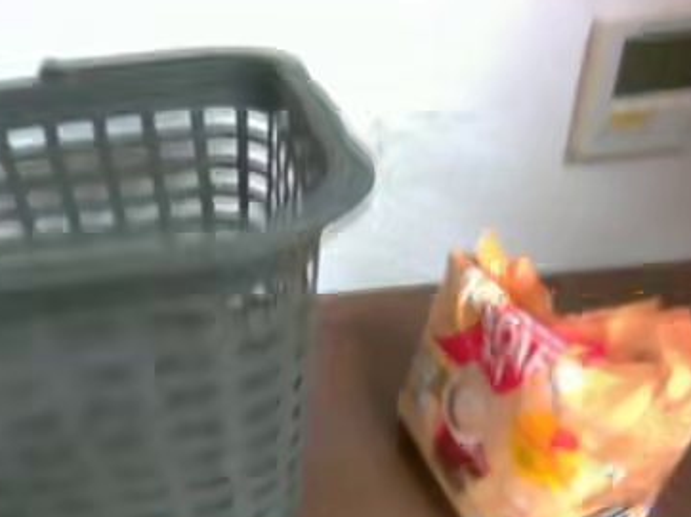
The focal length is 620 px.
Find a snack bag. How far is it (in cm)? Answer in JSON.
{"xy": [554, 399], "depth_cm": 33.0}
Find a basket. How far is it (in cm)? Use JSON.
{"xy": [159, 182], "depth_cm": 49.0}
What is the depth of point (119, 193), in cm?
49.0
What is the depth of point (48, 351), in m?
0.250
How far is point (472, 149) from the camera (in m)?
0.601
